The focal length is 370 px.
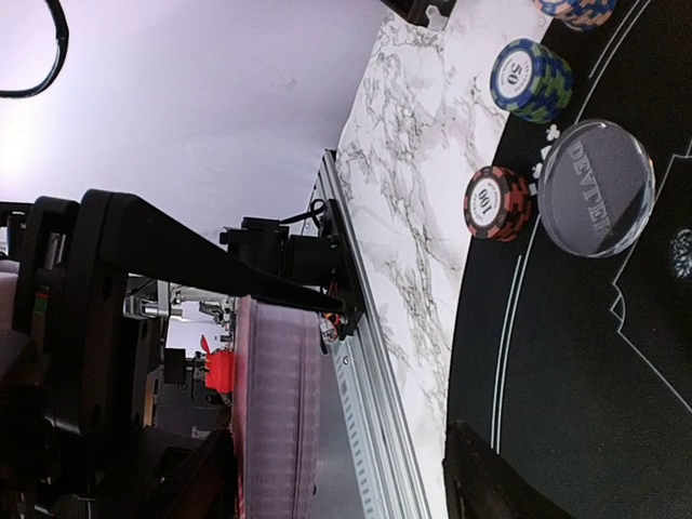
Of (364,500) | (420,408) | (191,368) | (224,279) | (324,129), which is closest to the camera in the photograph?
(224,279)

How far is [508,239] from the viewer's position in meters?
0.188

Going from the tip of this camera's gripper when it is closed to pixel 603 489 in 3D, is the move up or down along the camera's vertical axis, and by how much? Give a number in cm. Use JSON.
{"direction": "down", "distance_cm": 4.6}

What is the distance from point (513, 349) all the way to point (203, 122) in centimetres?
54.4

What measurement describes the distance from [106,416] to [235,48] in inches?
20.12

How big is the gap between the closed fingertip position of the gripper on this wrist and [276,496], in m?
0.024

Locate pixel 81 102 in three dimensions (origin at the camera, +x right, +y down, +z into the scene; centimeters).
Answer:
(-41.7, -25.3, 47.5)

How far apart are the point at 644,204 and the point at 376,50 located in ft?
1.299

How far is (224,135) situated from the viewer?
56.8 cm

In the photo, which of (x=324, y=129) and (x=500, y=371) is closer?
(x=500, y=371)

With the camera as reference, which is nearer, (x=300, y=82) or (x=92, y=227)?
(x=92, y=227)

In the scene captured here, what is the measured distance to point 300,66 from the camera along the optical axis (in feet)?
1.631

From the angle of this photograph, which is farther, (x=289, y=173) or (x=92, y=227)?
(x=289, y=173)

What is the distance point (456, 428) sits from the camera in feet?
0.288

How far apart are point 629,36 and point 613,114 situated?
39 millimetres

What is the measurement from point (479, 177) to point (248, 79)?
43.3 centimetres

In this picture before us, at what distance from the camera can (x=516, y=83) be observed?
0.511 ft

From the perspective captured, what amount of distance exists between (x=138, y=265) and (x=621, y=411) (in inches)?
7.05

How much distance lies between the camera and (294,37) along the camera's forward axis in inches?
18.18

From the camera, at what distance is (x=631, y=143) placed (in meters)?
0.111

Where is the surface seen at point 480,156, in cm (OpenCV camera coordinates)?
(9.2, -6.5, 22.3)

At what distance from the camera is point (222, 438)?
0.084 m

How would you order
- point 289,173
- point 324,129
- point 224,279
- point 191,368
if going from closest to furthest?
point 224,279 < point 324,129 < point 289,173 < point 191,368

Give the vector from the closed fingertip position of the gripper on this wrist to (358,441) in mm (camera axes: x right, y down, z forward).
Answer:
(21, 144, 269)

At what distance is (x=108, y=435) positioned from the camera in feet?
0.324

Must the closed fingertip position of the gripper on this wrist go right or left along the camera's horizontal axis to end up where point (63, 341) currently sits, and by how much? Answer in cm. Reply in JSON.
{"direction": "left", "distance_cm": 7.5}

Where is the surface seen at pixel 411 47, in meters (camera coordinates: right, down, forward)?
(0.074, -0.208, 0.327)
